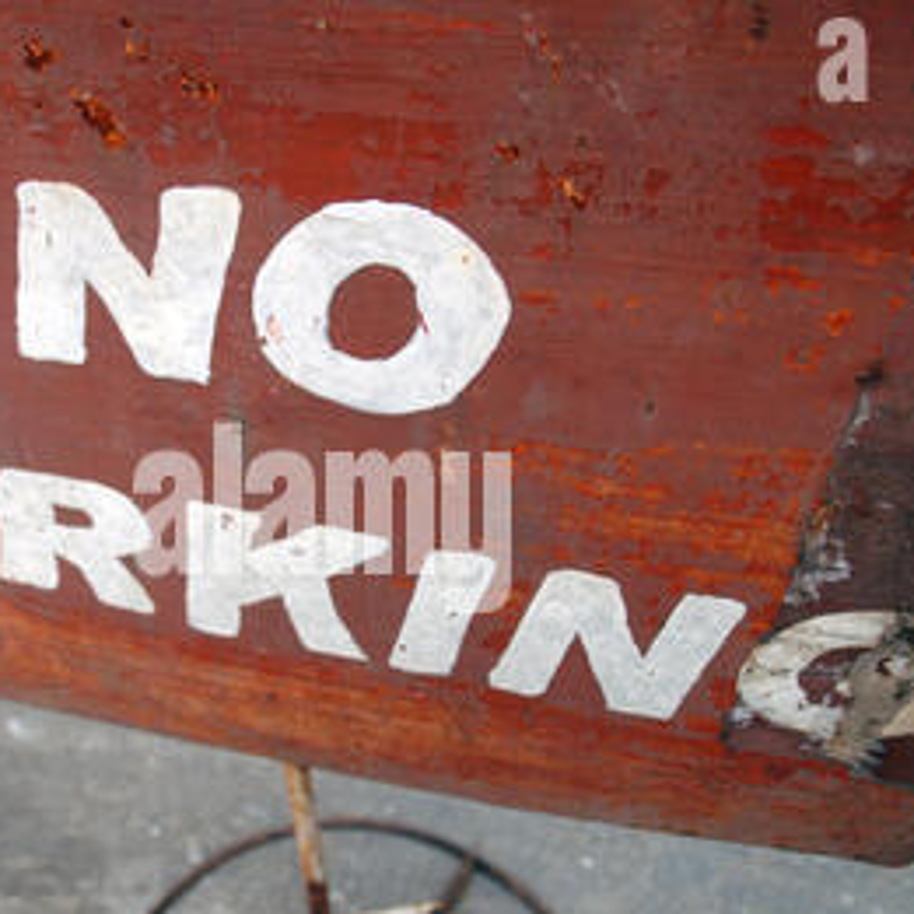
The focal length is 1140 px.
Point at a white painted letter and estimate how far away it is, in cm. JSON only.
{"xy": [614, 646], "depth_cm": 47.8}
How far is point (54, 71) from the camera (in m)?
0.400
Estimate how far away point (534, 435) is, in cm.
43.1
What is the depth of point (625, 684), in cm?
49.0
